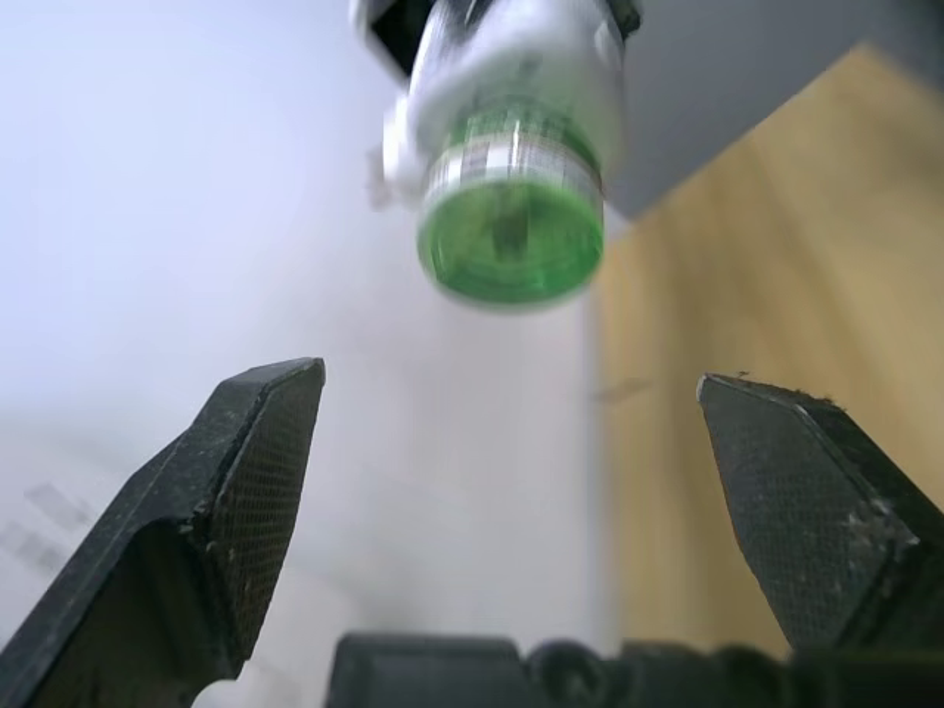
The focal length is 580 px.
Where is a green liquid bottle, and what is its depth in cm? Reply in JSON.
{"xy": [516, 239], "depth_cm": 13.0}
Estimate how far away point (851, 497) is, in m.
0.066
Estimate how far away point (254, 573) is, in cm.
7.2
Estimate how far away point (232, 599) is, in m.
0.066
